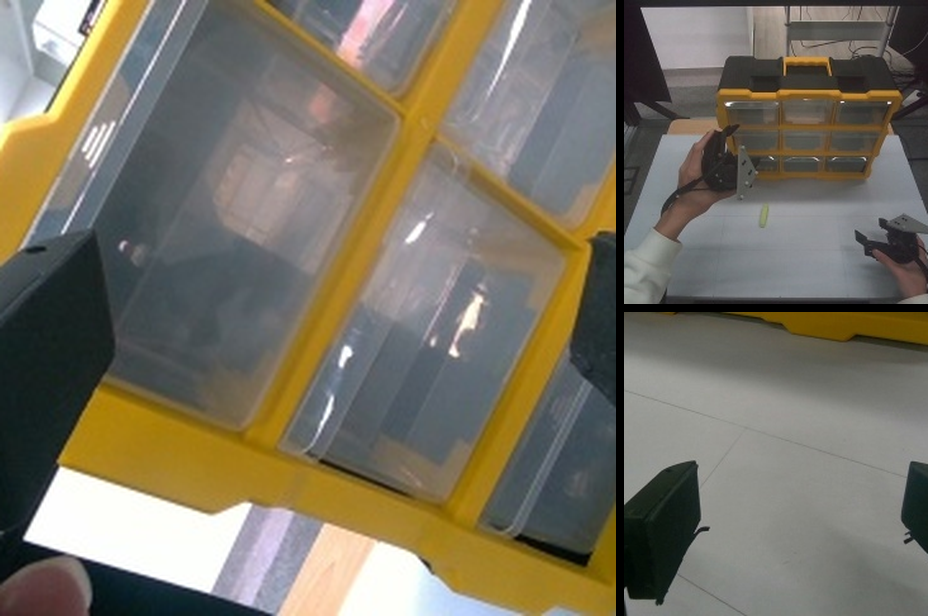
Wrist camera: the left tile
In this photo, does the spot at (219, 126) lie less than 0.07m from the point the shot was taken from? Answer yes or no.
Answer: no
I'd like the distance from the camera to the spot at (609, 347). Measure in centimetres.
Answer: about 9.2cm
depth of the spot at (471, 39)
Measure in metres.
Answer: about 0.189m
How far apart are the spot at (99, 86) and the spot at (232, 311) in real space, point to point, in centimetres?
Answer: about 7.2cm
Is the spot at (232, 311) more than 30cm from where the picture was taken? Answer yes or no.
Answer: no
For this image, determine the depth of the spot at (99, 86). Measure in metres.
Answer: about 0.143m
